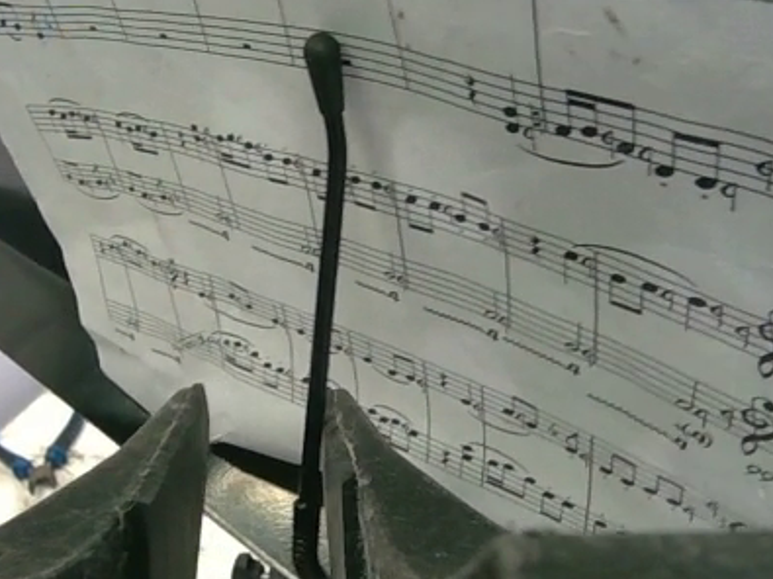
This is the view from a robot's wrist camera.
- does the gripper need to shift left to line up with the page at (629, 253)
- no
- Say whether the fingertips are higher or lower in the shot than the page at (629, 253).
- lower
